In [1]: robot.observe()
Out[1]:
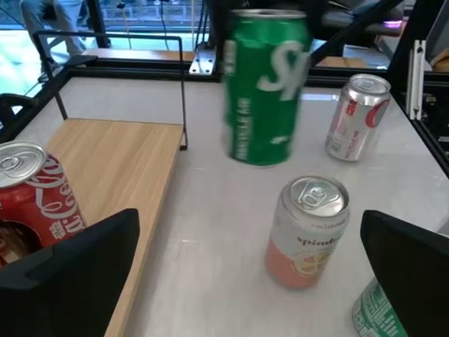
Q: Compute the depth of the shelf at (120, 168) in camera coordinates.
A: 40.0 cm
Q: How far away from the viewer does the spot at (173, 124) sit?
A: 47.8 cm
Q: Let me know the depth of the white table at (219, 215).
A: 40.8 cm
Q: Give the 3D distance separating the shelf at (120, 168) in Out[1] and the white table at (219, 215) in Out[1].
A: 14.6 cm
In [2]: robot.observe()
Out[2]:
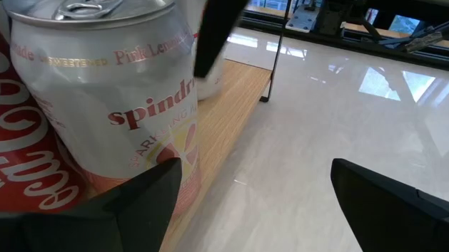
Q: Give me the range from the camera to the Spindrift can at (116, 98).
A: 7.7 cm
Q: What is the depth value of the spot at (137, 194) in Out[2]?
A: 6.9 cm
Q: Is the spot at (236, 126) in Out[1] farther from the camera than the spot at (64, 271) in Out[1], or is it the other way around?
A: the spot at (236, 126) in Out[1]
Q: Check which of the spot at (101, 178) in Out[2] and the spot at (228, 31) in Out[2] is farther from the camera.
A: the spot at (101, 178) in Out[2]
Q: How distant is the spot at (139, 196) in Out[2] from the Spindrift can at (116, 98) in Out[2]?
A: 3.3 cm
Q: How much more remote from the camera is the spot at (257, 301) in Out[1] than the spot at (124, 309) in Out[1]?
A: 5.7 cm
